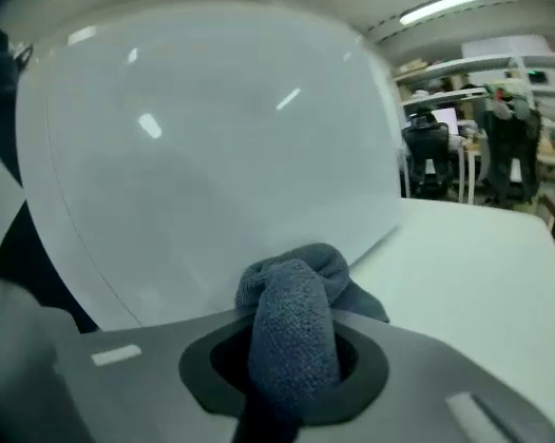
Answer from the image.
Along the camera's viewing axis, pixel (x=420, y=145) is 3.6 ft out.
As the crow flies, pixel (x=417, y=196) to pixel (x=420, y=145) is 2.5 ft.
The depth of pixel (x=433, y=159) is 3.5 ft.
Along the camera's viewing axis, pixel (x=399, y=122) is 5.0 ft out.
